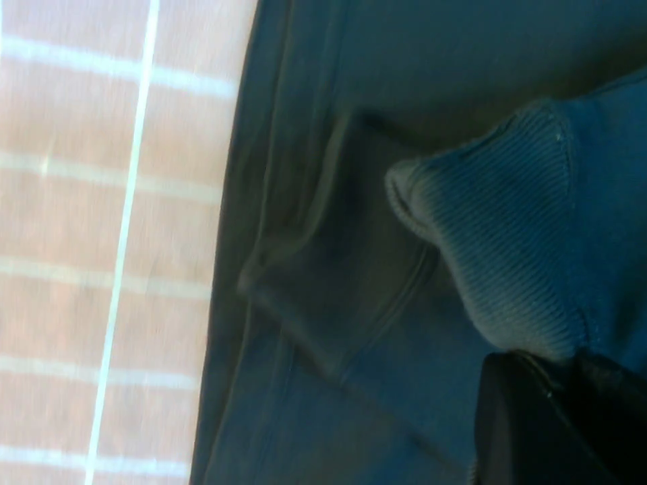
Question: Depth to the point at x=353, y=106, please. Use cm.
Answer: 21.8

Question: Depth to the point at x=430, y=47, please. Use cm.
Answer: 21.5

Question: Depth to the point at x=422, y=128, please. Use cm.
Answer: 22.0

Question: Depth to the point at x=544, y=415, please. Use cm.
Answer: 9.5

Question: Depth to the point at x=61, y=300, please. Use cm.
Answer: 21.9

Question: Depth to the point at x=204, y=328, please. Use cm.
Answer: 23.1

